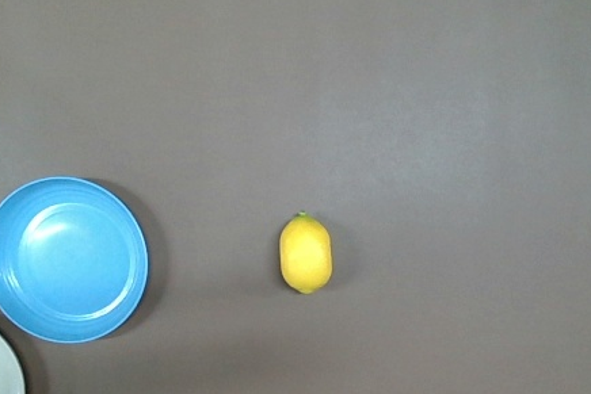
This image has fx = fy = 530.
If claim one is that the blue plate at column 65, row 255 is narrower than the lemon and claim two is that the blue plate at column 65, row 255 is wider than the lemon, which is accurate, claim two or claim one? claim two
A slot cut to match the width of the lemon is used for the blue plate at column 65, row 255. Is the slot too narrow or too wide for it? too narrow
